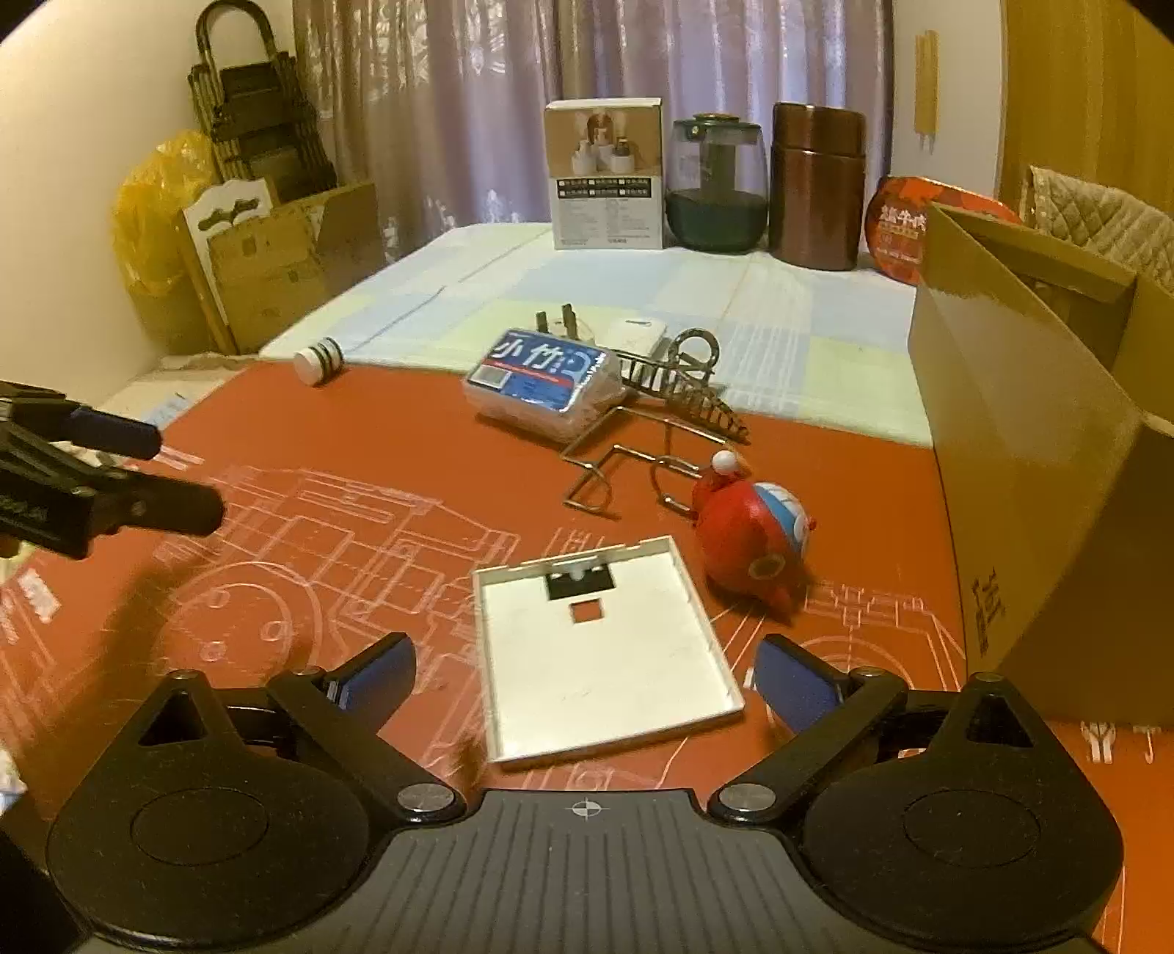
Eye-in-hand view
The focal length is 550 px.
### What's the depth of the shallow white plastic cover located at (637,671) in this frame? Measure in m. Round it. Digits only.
0.20

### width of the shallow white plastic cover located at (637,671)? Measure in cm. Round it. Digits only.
9

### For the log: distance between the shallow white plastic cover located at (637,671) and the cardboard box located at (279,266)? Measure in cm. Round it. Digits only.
127

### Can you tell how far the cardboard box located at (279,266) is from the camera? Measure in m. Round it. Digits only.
1.04

